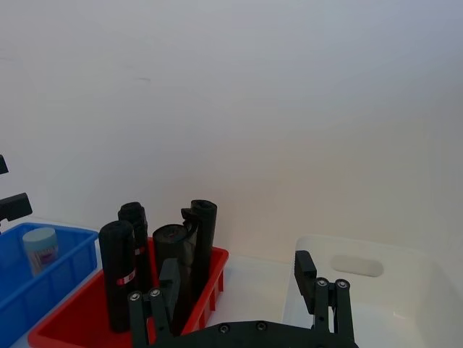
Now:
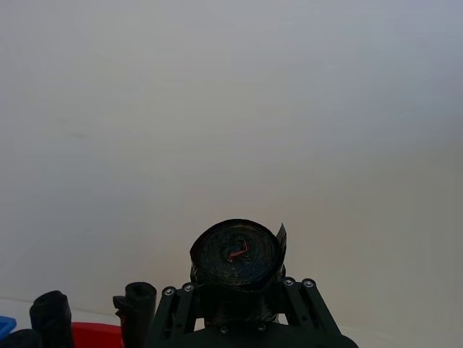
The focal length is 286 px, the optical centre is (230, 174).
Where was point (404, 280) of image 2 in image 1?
[437, 211]
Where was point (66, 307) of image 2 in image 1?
[144, 215]
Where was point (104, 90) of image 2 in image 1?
[168, 38]
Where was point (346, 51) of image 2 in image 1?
out of view
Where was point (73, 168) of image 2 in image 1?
[139, 110]
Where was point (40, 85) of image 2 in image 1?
[113, 35]
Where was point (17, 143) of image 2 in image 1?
[91, 88]
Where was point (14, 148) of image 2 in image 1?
[88, 93]
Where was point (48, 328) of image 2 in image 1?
[133, 228]
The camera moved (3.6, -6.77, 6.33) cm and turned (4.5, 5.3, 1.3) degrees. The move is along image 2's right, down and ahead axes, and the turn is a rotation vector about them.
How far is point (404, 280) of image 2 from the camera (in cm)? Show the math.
In image 1: (437, 211)
Lens distortion: small
Corrected for the turn = (437, 211) rotated by (-4.5, -5.3, -1.3) degrees = (402, 227)
Parallax in y = 227 - 280 = -53 px
Pixels from centre = 227 - 174 = 53 px
Depth = (focal length * move down - pixels from centre * move ahead) / parallax = (286 * (-6.77) - 53 * 6.33) / (-53) = (-1936.22 - 335.49) / (-53) = -2271.71 / (-53) = 42.9 cm
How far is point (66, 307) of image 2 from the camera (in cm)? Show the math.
In image 1: (144, 215)
Lens distortion: small
Corrected for the turn = (144, 215) rotated by (-4.5, -5.3, -1.3) degrees = (114, 242)
Parallax in y = 242 - 307 = -65 px
Pixels from centre = 242 - 174 = 68 px
Depth = (focal length * move down - pixels from centre * move ahead) / parallax = (286 * (-6.77) - 68 * 6.33) / (-65) = (-1936.22 - 430.44) / (-65) = -2366.66 / (-65) = 36.4 cm
